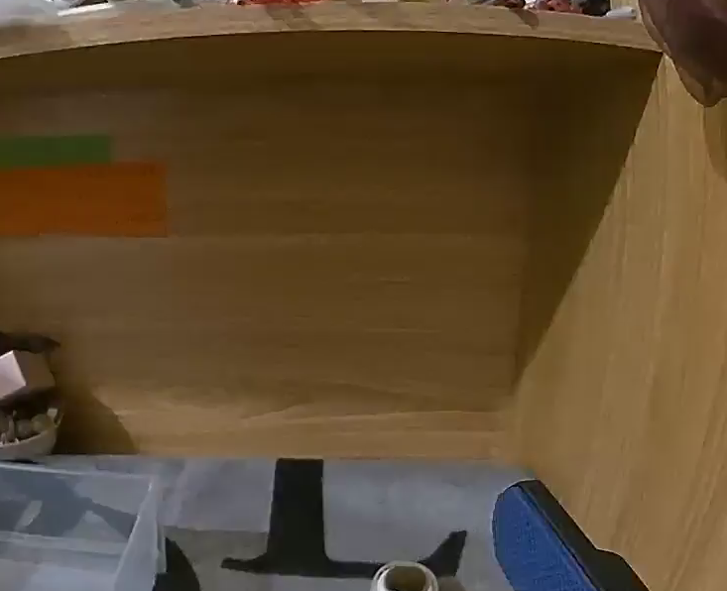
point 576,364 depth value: 430mm
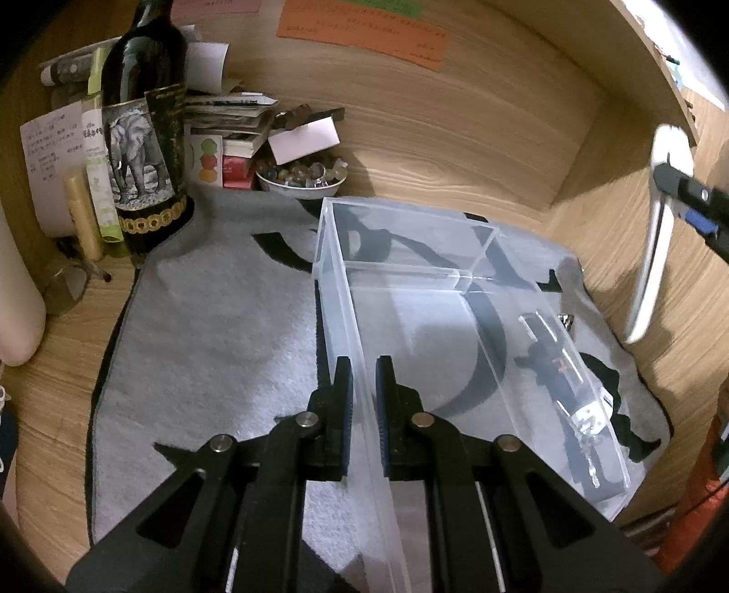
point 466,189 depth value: 414mm
